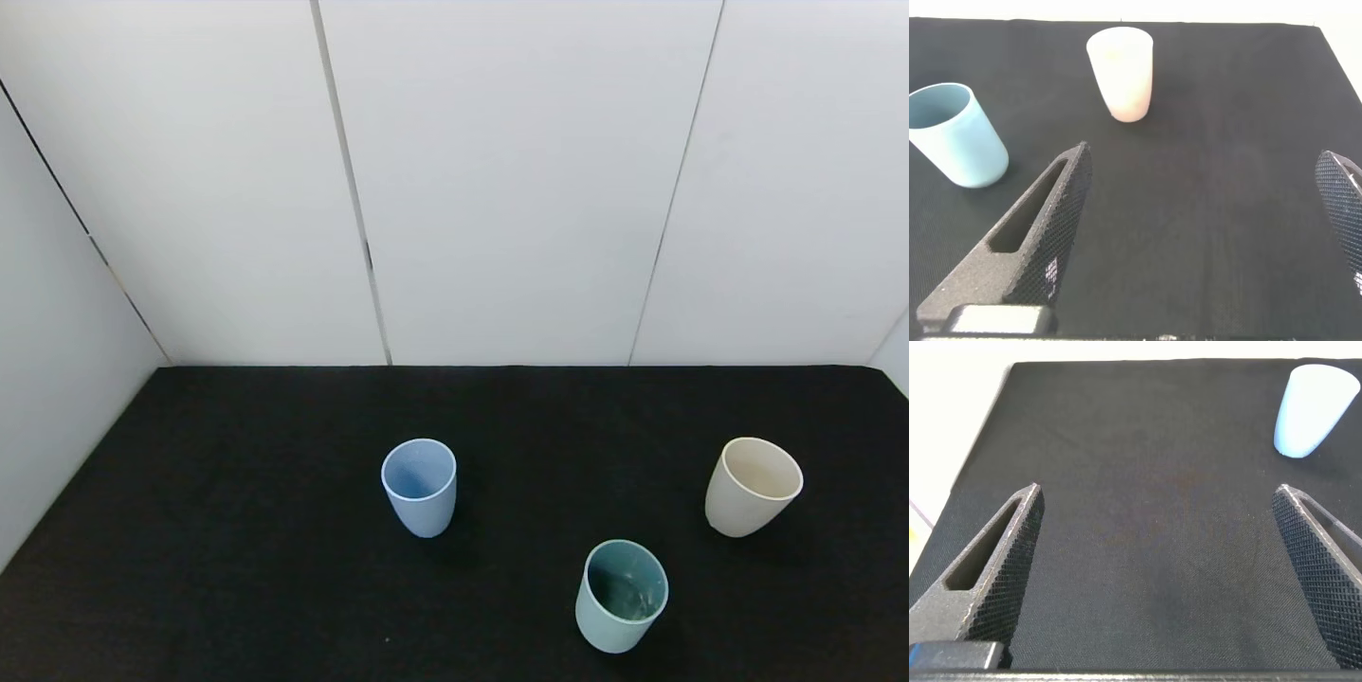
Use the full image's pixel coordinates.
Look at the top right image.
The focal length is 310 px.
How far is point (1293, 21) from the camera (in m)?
0.623
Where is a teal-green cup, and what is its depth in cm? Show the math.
Position in the image: (951, 133)
Edge pixels: (930, 159), (980, 106)
Span in pixels = sqrt((980 - 930)^2 + (159 - 106)^2) = 73 px
Actual span ≈ 7.4 cm
Depth = focal length * actual span / span in pixels = 310 * 7.4 / 73 = 31.4 cm
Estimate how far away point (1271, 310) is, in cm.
28.4
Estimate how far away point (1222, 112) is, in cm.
45.1
